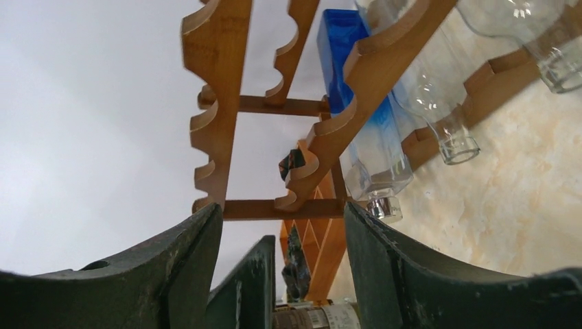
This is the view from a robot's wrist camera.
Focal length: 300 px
**Pushed sideways the short way to the frame's border, which border does the blue bottle located at 379,173 hit, left or right?
[A] left [B] right**
B

**If the camera image were accidentally flipped horizontally once, which side of the gripper would the blue bottle located at 379,173 be on, left or right?
[A] left [B] right**
A

